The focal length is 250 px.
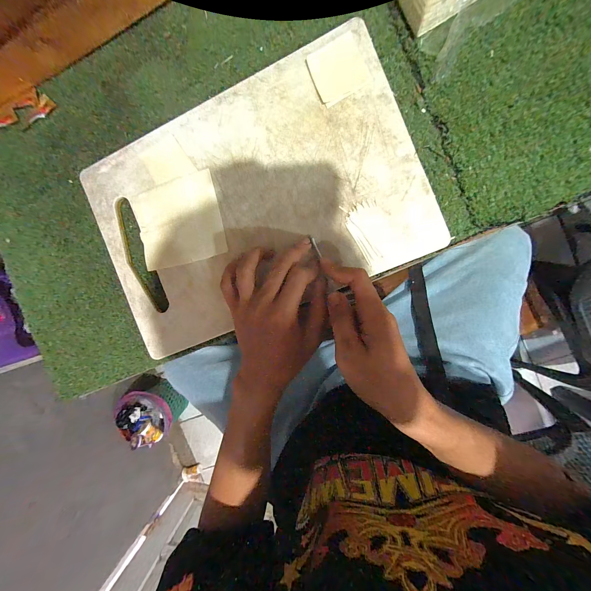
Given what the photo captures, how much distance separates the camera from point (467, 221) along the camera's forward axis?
250 mm

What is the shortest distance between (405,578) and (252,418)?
6.46 inches

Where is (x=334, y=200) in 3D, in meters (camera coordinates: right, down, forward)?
(0.039, -0.096, 0.257)

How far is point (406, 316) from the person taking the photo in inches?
17.65

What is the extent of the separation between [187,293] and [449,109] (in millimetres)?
327

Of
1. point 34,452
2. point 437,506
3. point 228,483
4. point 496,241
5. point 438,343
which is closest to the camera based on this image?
point 437,506

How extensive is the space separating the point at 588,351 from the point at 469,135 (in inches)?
38.28

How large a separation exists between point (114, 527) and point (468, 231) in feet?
6.523

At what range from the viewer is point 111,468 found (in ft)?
4.361

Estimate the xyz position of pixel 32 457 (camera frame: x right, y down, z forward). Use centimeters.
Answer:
(-108.5, 66.7, 104.8)

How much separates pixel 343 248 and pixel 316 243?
28mm

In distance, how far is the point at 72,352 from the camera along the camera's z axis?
328 millimetres

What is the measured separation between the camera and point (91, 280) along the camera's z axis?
315 mm

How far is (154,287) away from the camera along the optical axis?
29.6cm

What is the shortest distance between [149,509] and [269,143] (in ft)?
6.481

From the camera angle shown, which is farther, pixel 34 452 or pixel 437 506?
pixel 34 452

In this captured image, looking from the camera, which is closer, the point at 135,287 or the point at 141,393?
the point at 135,287

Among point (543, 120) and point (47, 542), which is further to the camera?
point (47, 542)

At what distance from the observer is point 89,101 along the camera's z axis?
29.6cm

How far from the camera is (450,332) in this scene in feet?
1.352

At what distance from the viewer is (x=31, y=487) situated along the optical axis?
1056 millimetres

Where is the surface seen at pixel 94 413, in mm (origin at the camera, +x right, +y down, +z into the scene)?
(-988, 580, 1252)

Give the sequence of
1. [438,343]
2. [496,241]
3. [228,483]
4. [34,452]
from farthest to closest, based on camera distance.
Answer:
[34,452]
[496,241]
[438,343]
[228,483]
